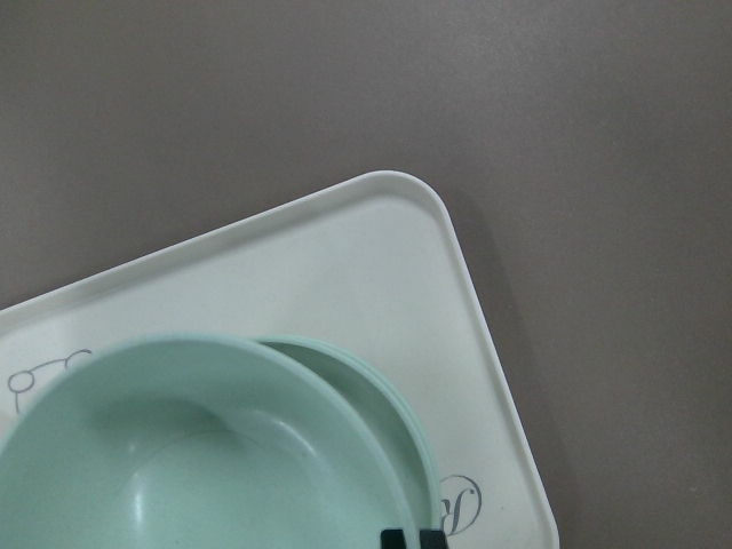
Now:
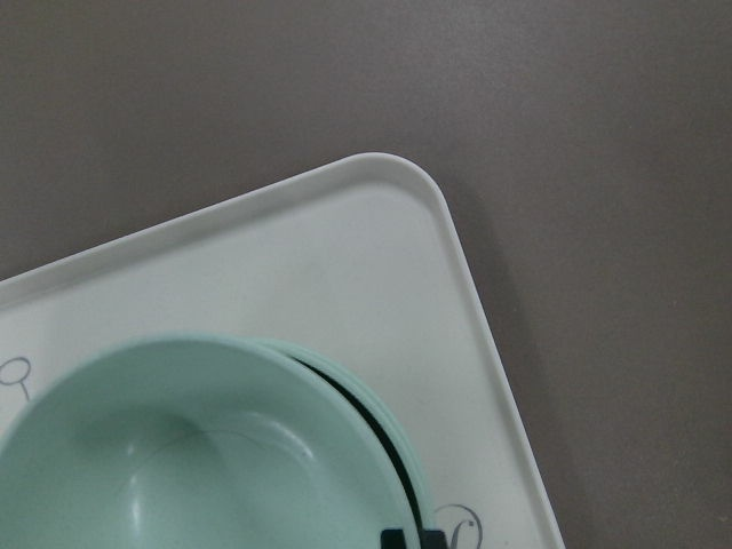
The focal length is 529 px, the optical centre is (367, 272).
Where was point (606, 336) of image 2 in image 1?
[592, 330]
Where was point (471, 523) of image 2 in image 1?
[472, 491]
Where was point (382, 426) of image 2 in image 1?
[395, 408]
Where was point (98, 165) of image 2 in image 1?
[147, 182]
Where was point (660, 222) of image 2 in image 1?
[641, 228]
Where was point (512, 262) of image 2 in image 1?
[509, 265]
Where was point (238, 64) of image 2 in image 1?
[265, 91]
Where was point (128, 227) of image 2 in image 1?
[174, 236]
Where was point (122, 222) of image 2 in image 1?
[169, 232]
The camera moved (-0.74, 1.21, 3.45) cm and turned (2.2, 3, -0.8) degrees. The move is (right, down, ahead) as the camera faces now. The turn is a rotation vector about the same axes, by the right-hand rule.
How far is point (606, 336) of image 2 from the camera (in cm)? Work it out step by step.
Same point in image 1: (592, 330)
Lens distortion: small
With the camera's turn undone = (592, 330) rotated by (-2.2, -3, 0.8) degrees = (560, 352)
Parallax in x = 560 - 606 = -46 px
Pixels from centre = 560 - 367 = 193 px
Depth = (focal length · move right - pixels from centre · move ahead) / parallax = (529 · (-0.74) - 193 · 3.45) / (-46) = (-391.46 - 665.85) / (-46) = -1057.31 / (-46) = 23.0 cm
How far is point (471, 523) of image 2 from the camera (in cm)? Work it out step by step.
Same point in image 1: (472, 491)
Lens distortion: small
With the camera's turn undone = (472, 491) rotated by (-2.2, -3, 0.8) degrees = (442, 514)
Parallax in x = 442 - 471 = -29 px
Pixels from centre = 442 - 367 = 75 px
Depth = (focal length · move right - pixels from centre · move ahead) / parallax = (529 · (-0.74) - 75 · 3.45) / (-29) = (-391.46 - 258.75) / (-29) = -650.21 / (-29) = 22.4 cm
